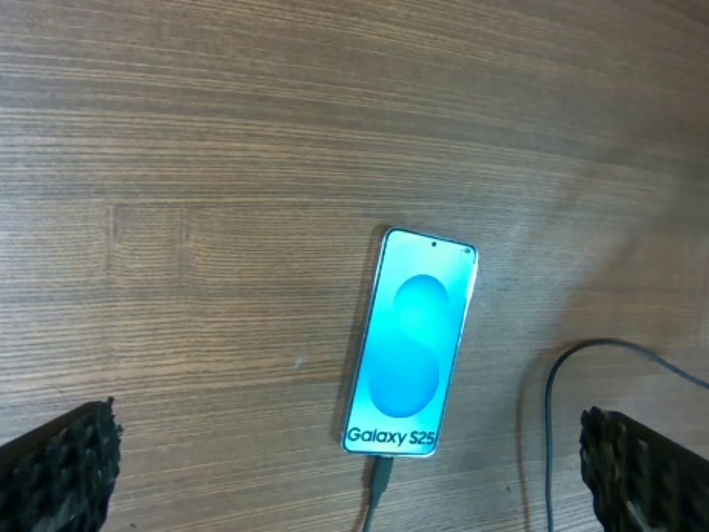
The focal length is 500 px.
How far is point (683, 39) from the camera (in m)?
0.408
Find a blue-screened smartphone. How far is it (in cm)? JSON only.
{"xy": [426, 270], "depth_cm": 32.4}
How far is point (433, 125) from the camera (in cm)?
32.7
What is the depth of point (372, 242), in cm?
31.7
